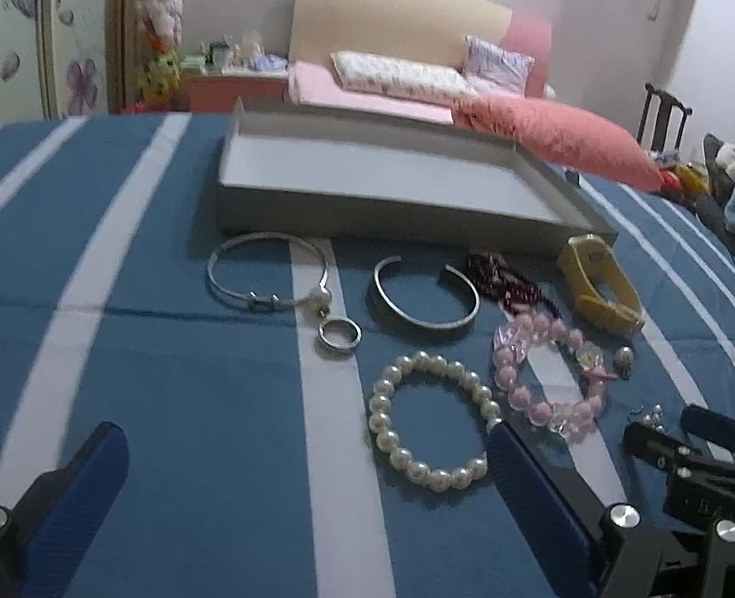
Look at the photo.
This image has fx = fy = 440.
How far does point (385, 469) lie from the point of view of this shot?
Somewhere near 6.7 in.
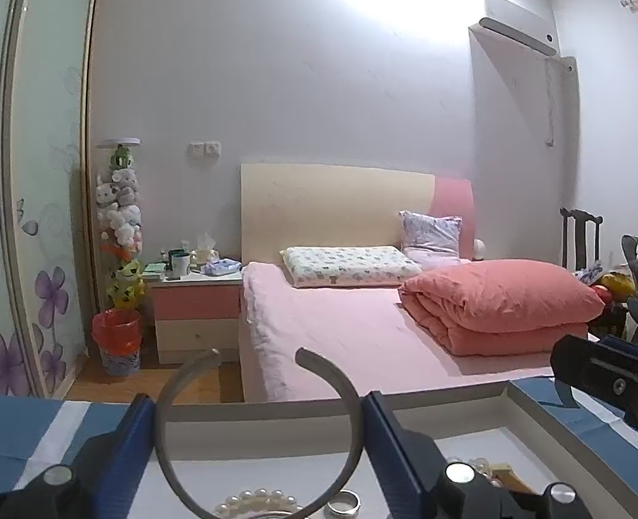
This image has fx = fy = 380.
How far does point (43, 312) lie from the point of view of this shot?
Somewhere near 51.1 in.
